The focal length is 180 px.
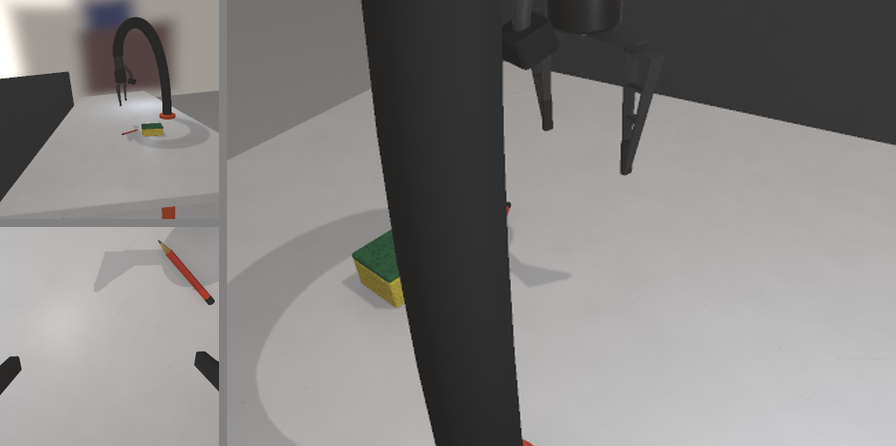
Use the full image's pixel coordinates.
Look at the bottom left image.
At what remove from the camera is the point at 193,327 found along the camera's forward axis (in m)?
0.234

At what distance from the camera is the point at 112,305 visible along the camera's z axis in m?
0.226

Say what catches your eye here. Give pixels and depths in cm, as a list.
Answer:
- pencil (187, 274): 20.7 cm

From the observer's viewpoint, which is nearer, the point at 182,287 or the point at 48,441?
the point at 182,287

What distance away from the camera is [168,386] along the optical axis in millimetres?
262

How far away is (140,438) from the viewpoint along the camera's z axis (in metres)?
0.294

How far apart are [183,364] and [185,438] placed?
0.132 metres

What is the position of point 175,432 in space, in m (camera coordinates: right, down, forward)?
(0.104, 0.151, 0.289)

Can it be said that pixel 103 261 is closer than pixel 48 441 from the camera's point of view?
Yes

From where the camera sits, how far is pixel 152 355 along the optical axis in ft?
0.812

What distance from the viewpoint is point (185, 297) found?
22.2 cm

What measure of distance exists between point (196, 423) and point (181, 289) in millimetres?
207

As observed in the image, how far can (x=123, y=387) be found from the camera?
264 mm

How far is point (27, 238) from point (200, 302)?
216mm

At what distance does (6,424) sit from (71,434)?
0.345 feet

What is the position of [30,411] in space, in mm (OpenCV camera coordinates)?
(-122, 115, 279)

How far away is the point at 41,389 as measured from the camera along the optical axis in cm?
26.7
